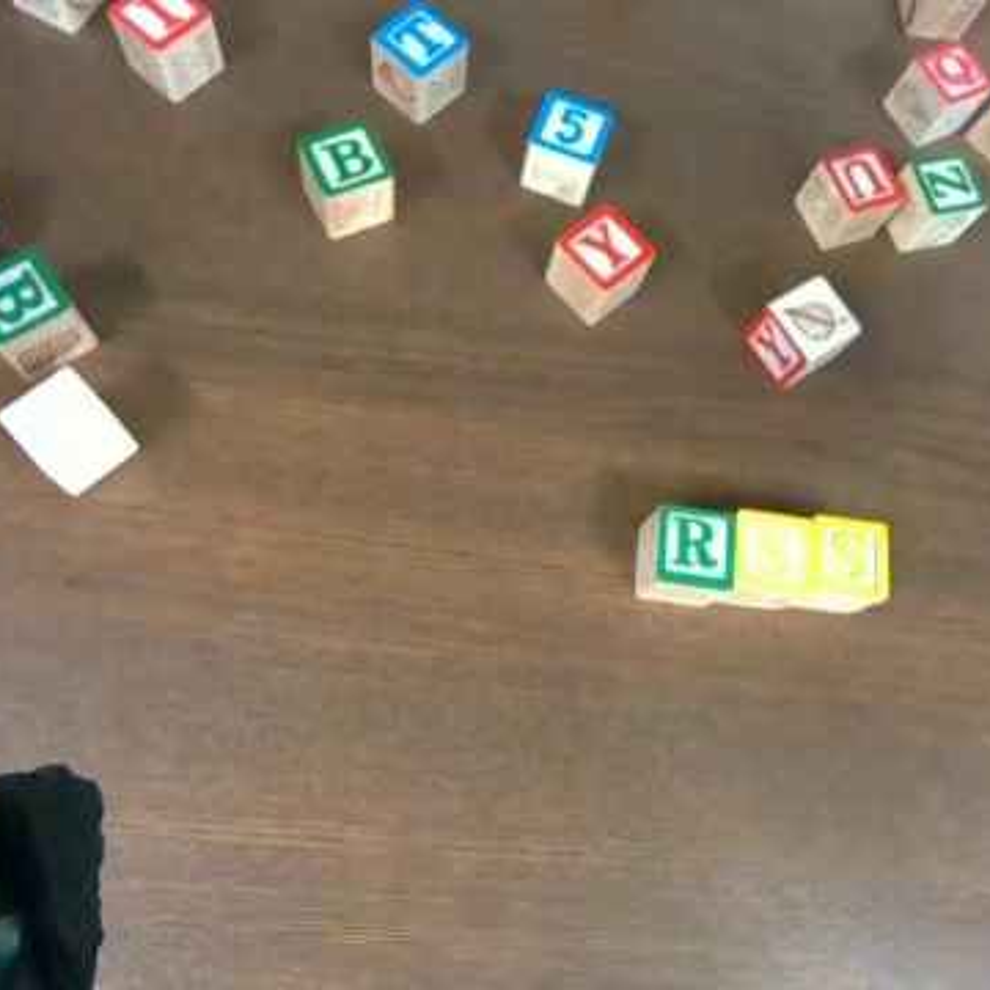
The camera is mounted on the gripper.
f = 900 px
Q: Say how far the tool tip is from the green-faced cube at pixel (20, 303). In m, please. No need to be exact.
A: roughly 0.31 metres
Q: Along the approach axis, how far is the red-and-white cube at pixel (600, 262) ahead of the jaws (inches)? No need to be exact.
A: roughly 12 inches
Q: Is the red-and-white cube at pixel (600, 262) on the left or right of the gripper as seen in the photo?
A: right
